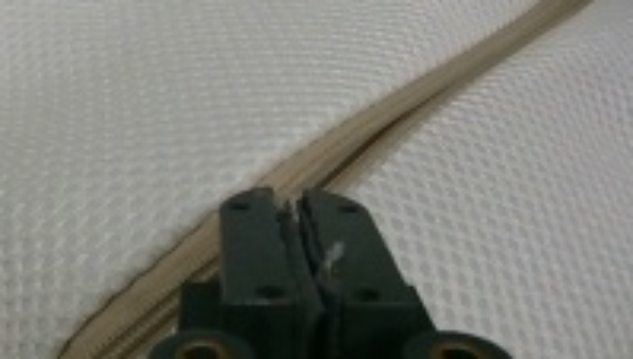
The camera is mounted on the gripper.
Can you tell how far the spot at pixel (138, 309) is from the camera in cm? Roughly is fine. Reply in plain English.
About 14 centimeters.
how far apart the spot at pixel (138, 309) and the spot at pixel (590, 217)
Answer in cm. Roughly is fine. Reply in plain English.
About 12 centimeters apart.
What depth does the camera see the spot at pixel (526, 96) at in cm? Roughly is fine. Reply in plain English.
It's about 22 centimeters away.
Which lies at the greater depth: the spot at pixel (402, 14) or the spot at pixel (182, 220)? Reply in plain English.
The spot at pixel (402, 14).
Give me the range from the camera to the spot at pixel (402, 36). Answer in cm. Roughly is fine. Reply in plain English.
Close to 22 centimeters.
